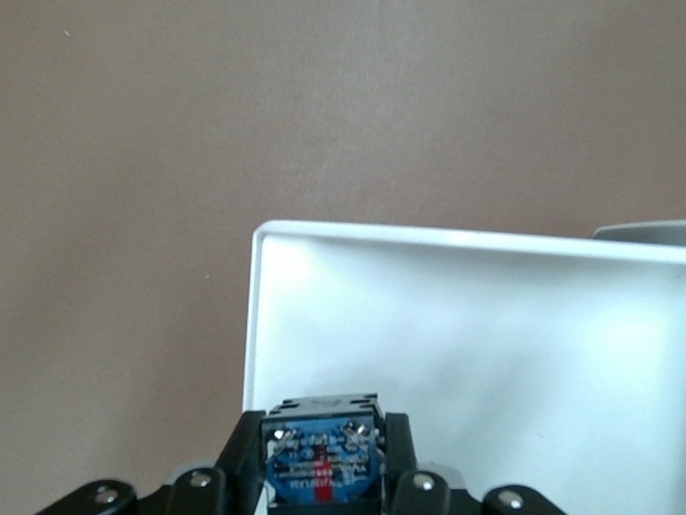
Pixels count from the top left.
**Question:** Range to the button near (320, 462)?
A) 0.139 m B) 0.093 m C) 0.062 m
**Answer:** A

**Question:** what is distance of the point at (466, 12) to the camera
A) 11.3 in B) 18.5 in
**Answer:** A

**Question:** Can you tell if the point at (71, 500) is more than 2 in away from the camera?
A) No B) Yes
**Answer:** B

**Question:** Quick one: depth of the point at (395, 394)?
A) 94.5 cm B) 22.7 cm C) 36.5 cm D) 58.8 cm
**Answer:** B

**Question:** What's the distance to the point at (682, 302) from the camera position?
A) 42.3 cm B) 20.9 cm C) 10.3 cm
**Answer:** B

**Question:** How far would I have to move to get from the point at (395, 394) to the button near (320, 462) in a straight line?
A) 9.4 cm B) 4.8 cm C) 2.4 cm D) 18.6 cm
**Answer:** A

